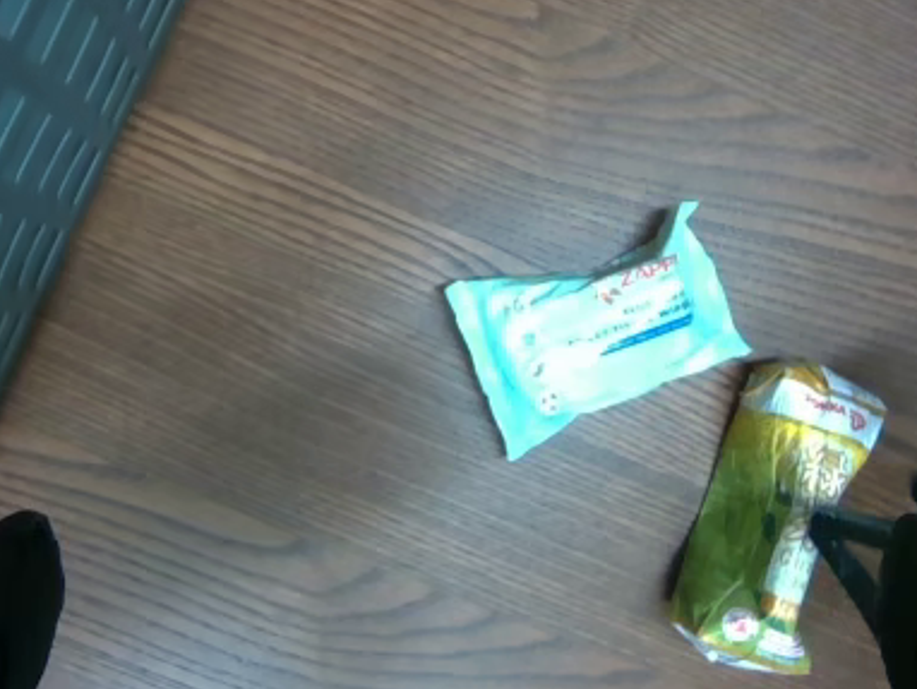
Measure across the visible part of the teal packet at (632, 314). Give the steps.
Real size ~ 12.3 cm
Edge pixels: (478, 373), (718, 282)
Apparent size = sqrt((718 - 478)**2 + (373 - 282)**2) = 257 px
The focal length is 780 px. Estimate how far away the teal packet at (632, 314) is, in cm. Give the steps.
Distance from the camera = focal length * real size / apparent size = 780 * 12.3 / 257 = 37.3 cm
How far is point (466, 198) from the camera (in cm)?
37.9
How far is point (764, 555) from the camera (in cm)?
33.8
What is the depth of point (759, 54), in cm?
39.6
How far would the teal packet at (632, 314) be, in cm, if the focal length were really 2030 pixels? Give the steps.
Distance from the camera = focal length * real size / apparent size = 2030 * 12.3 / 257 = 97.2 cm
